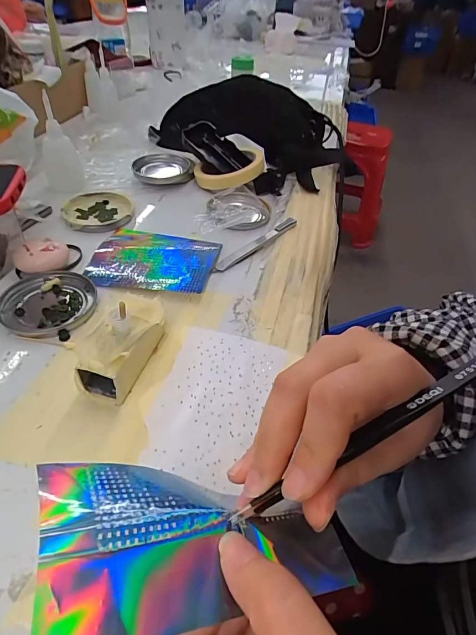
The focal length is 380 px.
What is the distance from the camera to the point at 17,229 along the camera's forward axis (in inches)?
15.19

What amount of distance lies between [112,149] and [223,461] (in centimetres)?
53.3

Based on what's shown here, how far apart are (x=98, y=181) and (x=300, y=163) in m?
0.289

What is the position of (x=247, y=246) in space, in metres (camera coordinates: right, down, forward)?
(0.011, -0.078, 0.417)

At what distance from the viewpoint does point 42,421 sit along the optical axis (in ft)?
0.835

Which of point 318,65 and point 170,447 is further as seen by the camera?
point 318,65

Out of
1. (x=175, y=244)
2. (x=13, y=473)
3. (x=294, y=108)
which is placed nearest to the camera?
(x=13, y=473)

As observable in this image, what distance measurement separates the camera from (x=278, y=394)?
0.513 feet

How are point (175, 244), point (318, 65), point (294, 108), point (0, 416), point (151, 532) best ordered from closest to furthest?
point (151, 532) → point (0, 416) → point (175, 244) → point (294, 108) → point (318, 65)

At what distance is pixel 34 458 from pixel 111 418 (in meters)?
0.050

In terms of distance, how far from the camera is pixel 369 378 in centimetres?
14.4

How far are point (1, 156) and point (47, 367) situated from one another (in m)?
0.325

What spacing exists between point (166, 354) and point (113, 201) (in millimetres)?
262

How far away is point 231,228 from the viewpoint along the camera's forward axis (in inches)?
17.25

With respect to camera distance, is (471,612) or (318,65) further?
(318,65)

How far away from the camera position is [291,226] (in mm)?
444

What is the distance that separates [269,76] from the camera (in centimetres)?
132.4

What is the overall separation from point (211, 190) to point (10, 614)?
45.8 cm

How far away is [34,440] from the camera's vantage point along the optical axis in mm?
244

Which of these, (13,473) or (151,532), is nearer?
(151,532)

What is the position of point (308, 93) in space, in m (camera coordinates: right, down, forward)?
(0.207, -0.661, 1.113)

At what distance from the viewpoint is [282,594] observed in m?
0.121

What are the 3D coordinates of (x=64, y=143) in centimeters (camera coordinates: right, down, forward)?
(-21.6, -21.7, 47.2)
